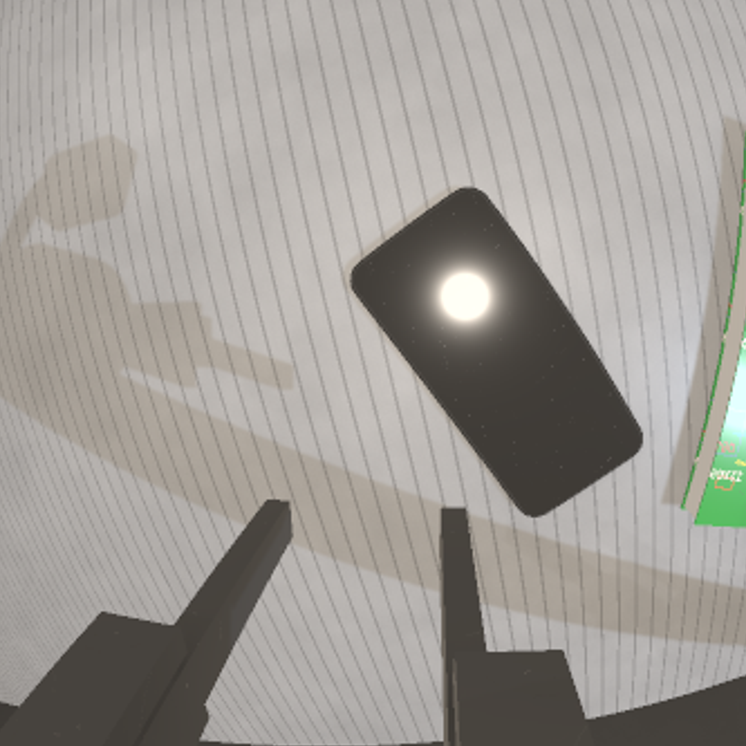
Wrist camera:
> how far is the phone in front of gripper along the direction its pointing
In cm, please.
About 9.0 cm, forward only.
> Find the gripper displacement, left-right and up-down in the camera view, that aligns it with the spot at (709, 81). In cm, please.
Just 15.8 cm to the right and 18.6 cm up.
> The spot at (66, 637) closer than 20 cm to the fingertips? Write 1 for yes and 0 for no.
0
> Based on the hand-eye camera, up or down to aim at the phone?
It's up.
